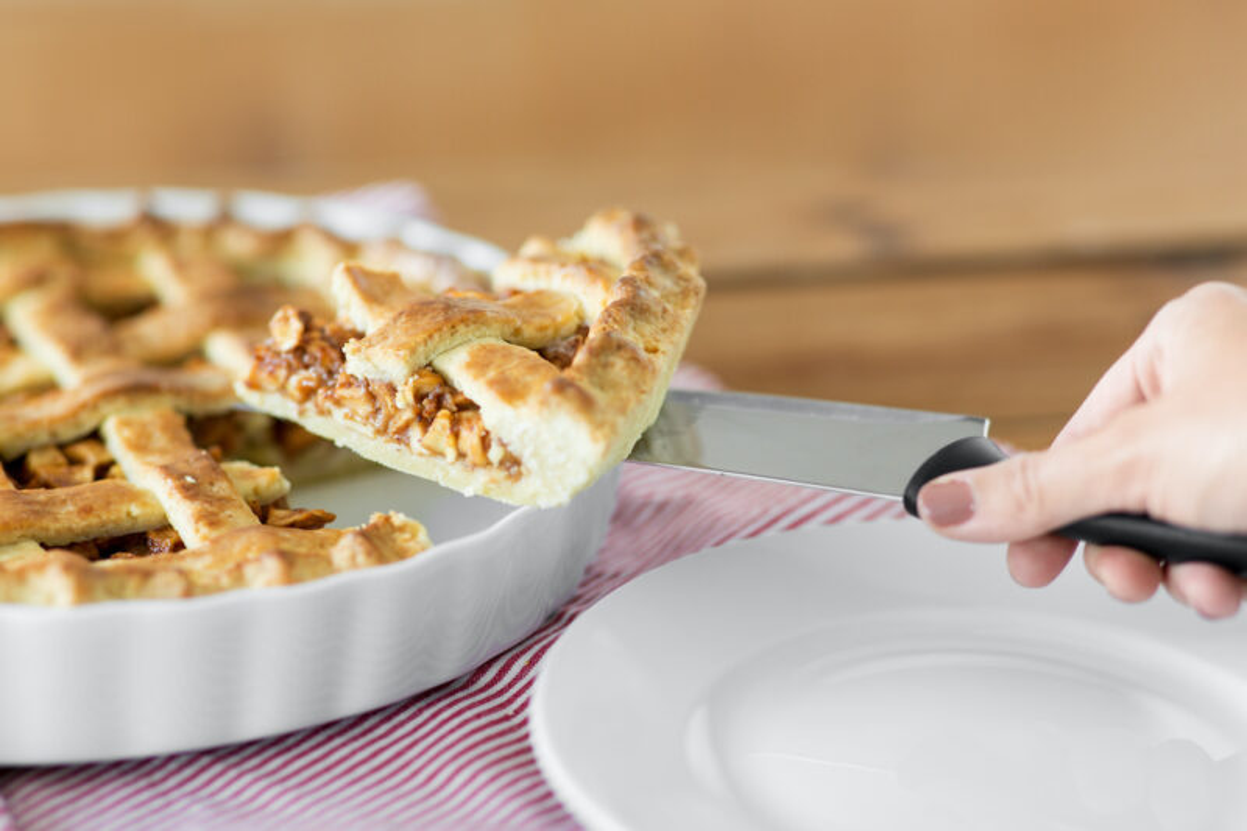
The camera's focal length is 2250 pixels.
To pick up the stainless steel blade edge, how wide is it across in millimeters? Tell me briefly.
Answer: The stainless steel blade edge measures 23 mm across.
Please, the length of the apple pie at pixel 493,359 in millimeters? Answer in a sentence.
Answer: Along its longest axis, the apple pie at pixel 493,359 measures 123 mm.
Q: distance between the apple pie at pixel 493,359 and the stainless steel blade edge at pixel 800,440 in millimeters? Answer in a sentence.
Answer: As the crow flies, the apple pie at pixel 493,359 to the stainless steel blade edge at pixel 800,440 is 85 mm.
